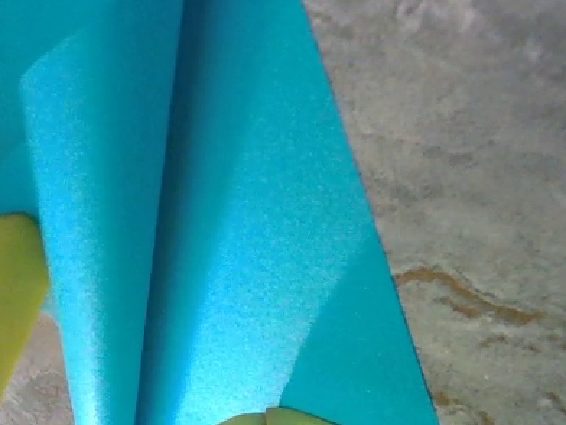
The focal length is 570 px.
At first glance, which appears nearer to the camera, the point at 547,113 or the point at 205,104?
the point at 547,113

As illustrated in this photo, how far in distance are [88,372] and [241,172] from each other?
57 millimetres

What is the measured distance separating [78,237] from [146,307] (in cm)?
1.8

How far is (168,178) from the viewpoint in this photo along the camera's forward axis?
0.082m

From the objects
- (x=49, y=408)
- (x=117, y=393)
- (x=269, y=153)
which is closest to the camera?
(x=269, y=153)

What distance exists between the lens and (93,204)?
0.085 metres

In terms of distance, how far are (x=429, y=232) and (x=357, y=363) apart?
0.076ft

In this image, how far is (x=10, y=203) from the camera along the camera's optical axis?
0.106m

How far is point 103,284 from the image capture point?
0.093 metres

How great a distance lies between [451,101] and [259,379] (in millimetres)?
55

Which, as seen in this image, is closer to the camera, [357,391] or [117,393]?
[357,391]

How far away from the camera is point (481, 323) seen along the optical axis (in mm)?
61

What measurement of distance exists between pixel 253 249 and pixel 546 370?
39mm

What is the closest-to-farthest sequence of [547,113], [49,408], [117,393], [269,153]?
1. [547,113]
2. [269,153]
3. [117,393]
4. [49,408]

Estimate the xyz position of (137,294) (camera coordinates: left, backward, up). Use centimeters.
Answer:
(2.5, -9.5, -1.4)

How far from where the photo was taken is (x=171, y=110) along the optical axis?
76 millimetres

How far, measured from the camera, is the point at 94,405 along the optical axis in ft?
0.362

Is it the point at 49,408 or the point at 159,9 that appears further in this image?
the point at 49,408

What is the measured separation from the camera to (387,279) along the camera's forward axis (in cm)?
6.6

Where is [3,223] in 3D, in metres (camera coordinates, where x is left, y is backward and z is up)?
(0.053, -0.104, -0.002)

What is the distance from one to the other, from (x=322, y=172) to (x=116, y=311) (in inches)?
1.97

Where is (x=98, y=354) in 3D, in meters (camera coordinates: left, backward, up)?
(0.034, -0.102, -0.026)

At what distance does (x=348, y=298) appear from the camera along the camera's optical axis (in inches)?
2.81
